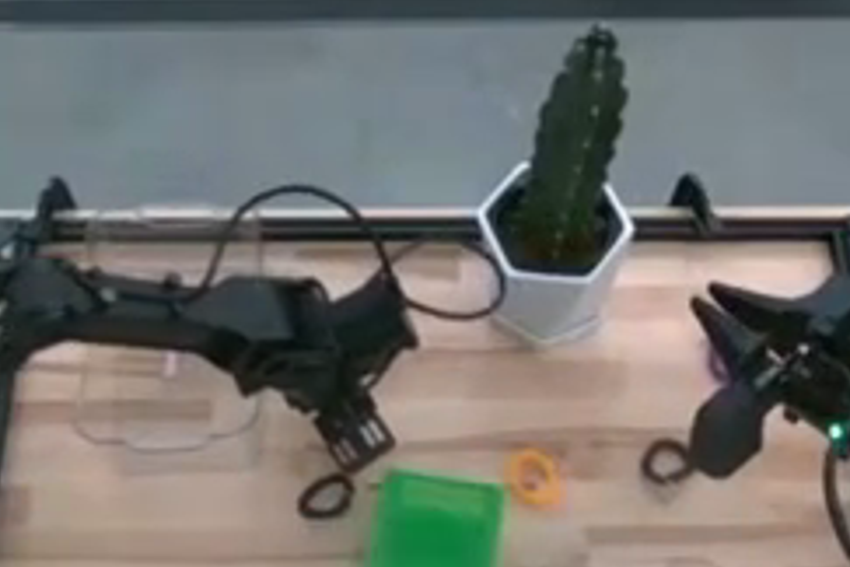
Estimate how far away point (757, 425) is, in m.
0.70
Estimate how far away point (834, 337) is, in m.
0.65
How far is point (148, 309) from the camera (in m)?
0.79
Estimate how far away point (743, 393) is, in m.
0.69
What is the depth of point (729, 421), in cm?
68.3
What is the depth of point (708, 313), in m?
0.76
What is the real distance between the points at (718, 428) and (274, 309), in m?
0.36
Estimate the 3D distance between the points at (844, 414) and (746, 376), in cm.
6.4
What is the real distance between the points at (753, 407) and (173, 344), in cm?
40.8
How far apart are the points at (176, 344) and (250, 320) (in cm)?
6.0
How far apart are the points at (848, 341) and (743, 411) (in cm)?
7.4
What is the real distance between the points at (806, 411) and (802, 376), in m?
0.05
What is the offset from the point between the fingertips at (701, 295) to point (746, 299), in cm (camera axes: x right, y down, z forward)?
2.6, 0.4, -1.9
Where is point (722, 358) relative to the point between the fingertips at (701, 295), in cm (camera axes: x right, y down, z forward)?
0.9, 4.4, -1.8
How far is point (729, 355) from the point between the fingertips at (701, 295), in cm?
5.0
